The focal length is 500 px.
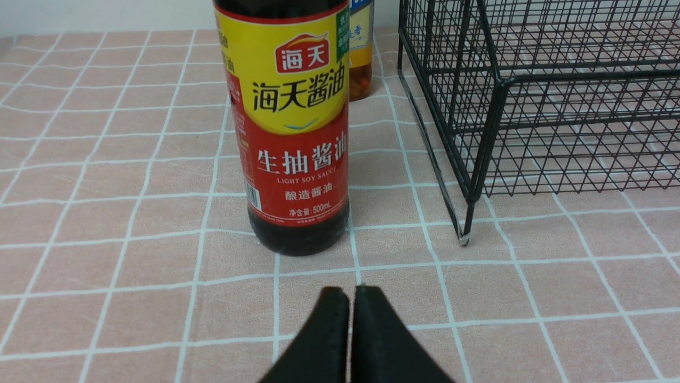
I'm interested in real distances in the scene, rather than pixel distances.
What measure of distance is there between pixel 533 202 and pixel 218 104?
0.274 metres

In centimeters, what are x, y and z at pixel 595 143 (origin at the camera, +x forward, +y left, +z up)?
(39.5, -20.1, 3.8)

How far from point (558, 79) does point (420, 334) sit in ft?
0.474

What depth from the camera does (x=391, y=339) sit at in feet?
0.291

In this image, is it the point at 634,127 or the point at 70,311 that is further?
the point at 634,127

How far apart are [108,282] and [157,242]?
3.8 centimetres

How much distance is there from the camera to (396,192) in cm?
35.6

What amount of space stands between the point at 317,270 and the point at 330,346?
218 millimetres

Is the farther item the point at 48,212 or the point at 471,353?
the point at 48,212

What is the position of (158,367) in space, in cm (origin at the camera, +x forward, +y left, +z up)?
(25.4, 9.2, -8.9)

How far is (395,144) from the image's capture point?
0.400 m

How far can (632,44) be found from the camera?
52.3cm

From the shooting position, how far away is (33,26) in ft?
1.793

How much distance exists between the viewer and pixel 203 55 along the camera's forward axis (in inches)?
20.21

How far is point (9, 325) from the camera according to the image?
0.273m

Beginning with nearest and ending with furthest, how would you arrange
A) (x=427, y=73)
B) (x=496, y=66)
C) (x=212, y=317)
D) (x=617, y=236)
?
(x=496, y=66), (x=212, y=317), (x=617, y=236), (x=427, y=73)

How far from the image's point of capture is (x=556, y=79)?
22.6 centimetres

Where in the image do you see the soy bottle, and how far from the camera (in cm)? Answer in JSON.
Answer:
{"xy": [288, 120], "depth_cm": 23.2}
